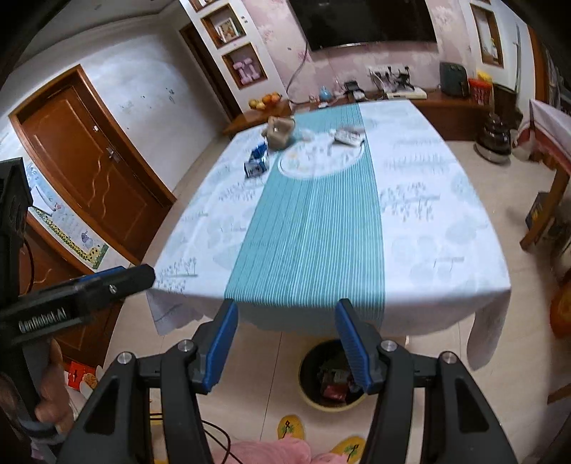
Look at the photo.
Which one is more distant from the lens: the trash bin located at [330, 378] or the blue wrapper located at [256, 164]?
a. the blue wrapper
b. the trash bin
b
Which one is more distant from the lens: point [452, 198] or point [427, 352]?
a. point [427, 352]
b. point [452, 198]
a
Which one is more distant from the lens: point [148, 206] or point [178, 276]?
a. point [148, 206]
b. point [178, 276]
a
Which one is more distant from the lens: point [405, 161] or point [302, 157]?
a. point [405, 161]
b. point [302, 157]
b
